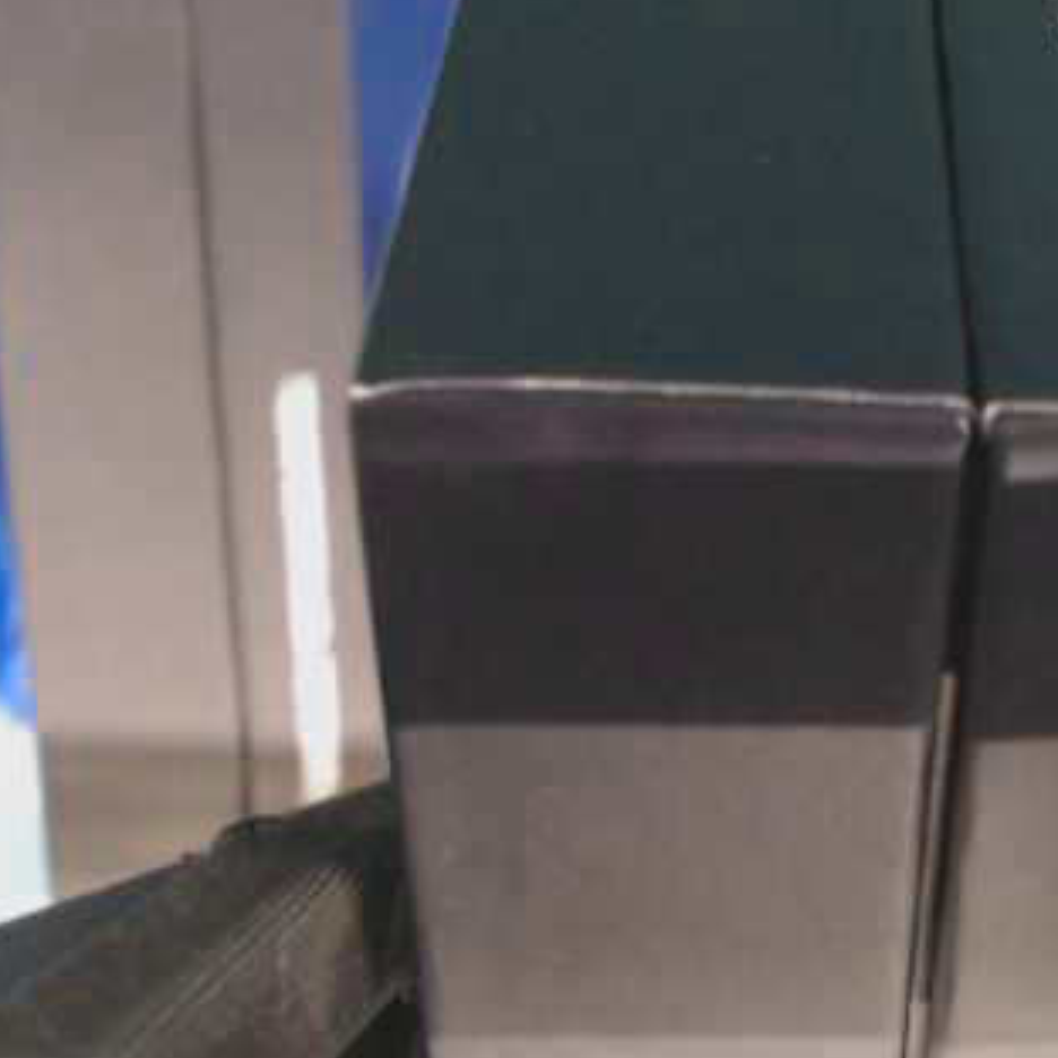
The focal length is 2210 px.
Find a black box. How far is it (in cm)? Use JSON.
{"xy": [666, 422], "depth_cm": 9.3}
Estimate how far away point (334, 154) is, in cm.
30.2
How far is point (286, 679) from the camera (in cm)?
32.2
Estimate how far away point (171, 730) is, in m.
0.323
